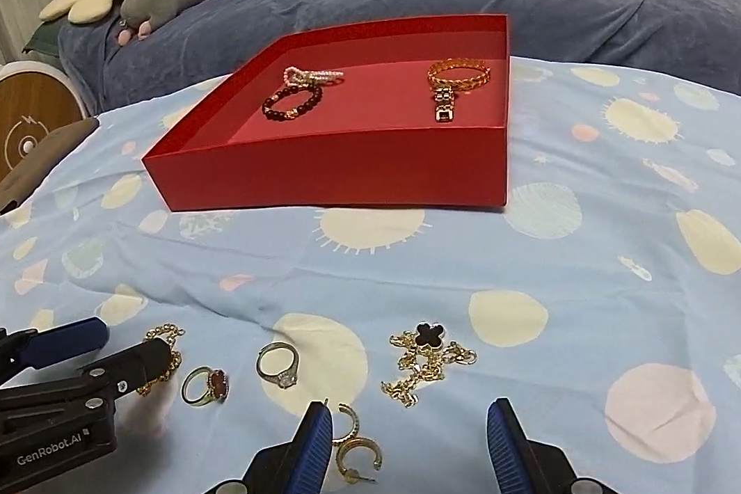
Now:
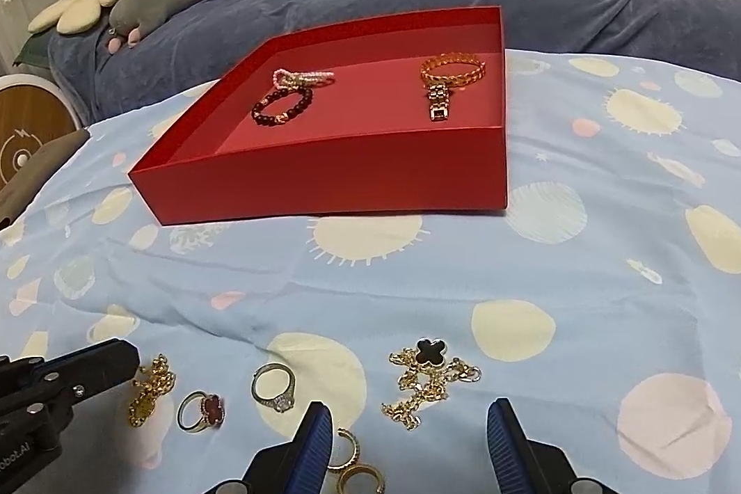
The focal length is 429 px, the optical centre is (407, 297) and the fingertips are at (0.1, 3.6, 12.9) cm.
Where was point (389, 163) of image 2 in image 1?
[396, 157]
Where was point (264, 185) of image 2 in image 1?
[275, 174]
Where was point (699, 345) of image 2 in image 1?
[687, 338]
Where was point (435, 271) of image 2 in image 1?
[436, 261]
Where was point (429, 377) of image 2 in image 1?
[427, 358]
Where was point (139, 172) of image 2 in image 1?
[152, 158]
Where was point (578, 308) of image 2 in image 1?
[571, 300]
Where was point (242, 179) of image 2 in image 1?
[252, 169]
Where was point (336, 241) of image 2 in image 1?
[342, 230]
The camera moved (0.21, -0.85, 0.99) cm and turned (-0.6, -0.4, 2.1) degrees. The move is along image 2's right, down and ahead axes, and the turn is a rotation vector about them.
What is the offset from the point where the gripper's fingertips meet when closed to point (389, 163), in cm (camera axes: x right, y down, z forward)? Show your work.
Match in image 1: (396, 157)
Lens distortion: too large to triangulate
Depth by eye ≈ 20.4 cm
Right of the camera ≈ -0.9 cm
Down from the camera ≈ -6.6 cm
From the fingertips = (right, down, depth) - fingertips = (-0.9, -6.6, 20.4) - (0.1, 3.6, 12.9) = (-1.0, -10.2, 7.5) cm
Would closing now pinch that exact spot? no
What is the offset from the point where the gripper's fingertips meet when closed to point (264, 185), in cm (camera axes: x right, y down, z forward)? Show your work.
Match in image 1: (275, 174)
Lens distortion: small
Without the rotation = (275, 174) rotated by (0.6, 0.4, -2.1) degrees = (273, 174)
Shift in y = 174 - 185 = -11 px
Pixels from centre = 174 - 297 = -123 px
Depth = (focal length × move down - pixels from centre × move ahead) / shift = (429 × (-0.85) - (-123) × 0.99) / (-11) = (-364.65 - (-121.77)) / (-11) = -242.88 / (-11) = 22.1 cm
Right of the camera ≈ -7.8 cm
Down from the camera ≈ -6.2 cm
From the fingertips = (right, down, depth) - fingertips = (-7.8, -6.2, 22.1) - (0.1, 3.6, 12.9) = (-7.9, -9.8, 9.2) cm
Would closing now pinch that exact spot? no
